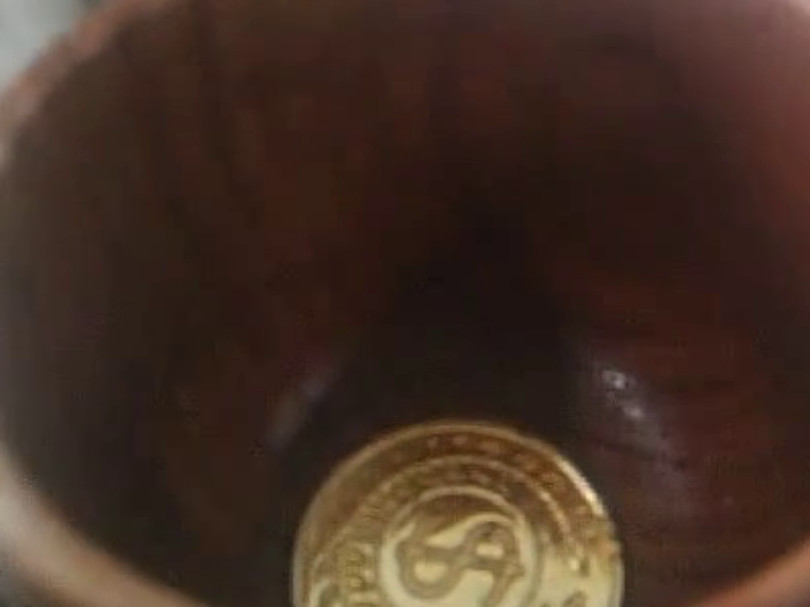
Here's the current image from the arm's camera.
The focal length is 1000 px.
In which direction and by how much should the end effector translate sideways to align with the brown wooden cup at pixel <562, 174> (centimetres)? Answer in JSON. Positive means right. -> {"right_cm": 1.0}
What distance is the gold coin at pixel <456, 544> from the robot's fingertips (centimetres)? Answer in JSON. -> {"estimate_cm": 0.8}
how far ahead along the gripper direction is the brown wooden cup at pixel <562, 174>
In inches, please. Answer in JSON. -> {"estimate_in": 0.3}
